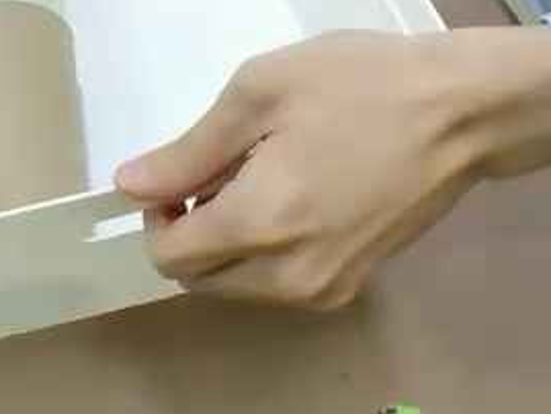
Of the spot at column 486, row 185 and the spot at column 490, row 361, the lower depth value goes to the spot at column 490, row 361.
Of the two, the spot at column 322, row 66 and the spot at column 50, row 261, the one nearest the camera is the spot at column 322, row 66.
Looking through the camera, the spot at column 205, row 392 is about forty-five centimetres away.
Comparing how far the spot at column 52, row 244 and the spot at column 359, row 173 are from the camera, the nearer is the spot at column 359, row 173.
